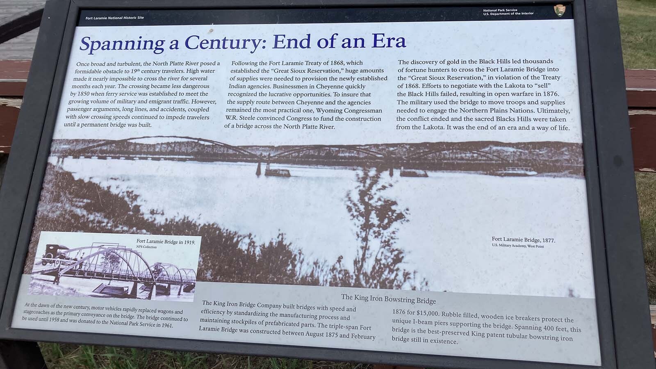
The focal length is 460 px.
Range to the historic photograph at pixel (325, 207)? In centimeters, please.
73.1
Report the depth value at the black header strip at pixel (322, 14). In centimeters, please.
82.5
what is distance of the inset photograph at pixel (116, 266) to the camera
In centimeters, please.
73.7
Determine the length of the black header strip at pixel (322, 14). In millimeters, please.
888
